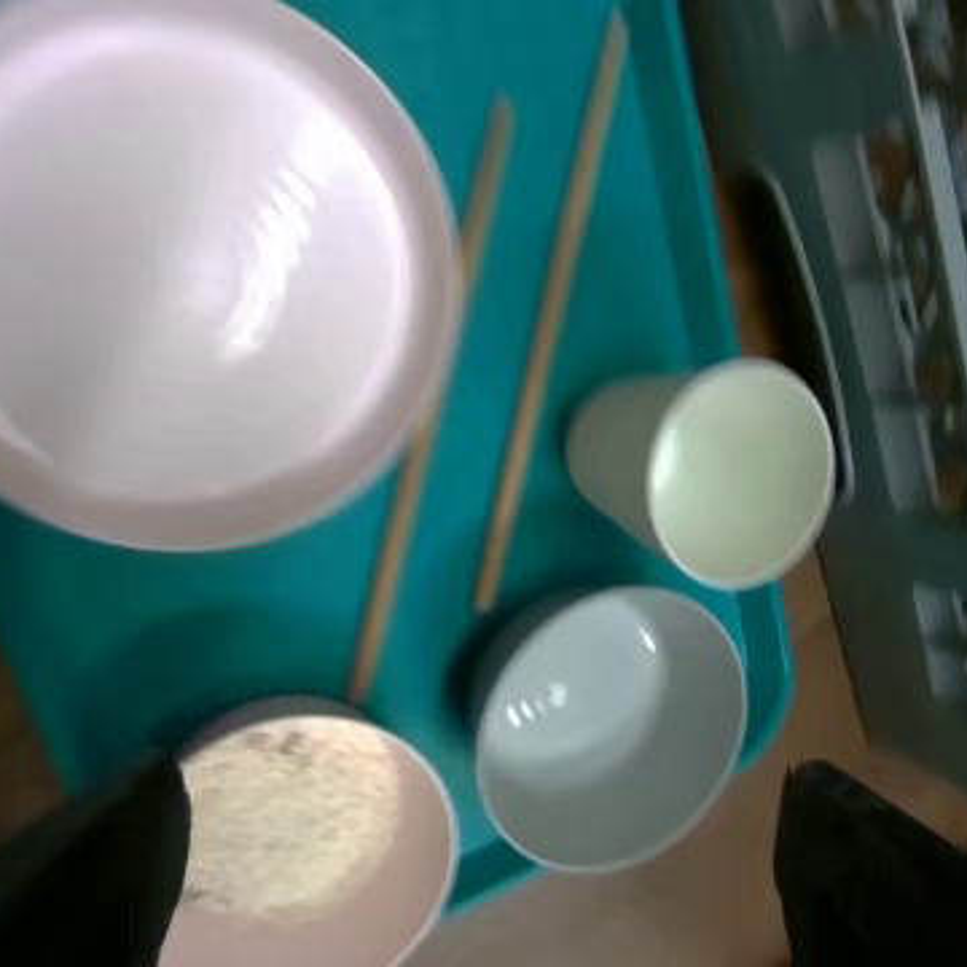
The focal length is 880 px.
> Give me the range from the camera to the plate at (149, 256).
29.9 centimeters
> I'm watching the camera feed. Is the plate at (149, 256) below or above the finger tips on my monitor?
above
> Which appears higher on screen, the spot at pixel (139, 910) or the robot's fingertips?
the robot's fingertips
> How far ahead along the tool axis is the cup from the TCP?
20.5 centimeters
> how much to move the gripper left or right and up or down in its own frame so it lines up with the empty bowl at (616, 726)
right: 5.9 centimeters and down: 20.1 centimeters
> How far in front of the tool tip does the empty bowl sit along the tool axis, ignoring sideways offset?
23.8 centimeters
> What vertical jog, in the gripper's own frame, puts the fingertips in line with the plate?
up: 1.2 centimeters
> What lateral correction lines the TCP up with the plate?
left: 11.6 centimeters
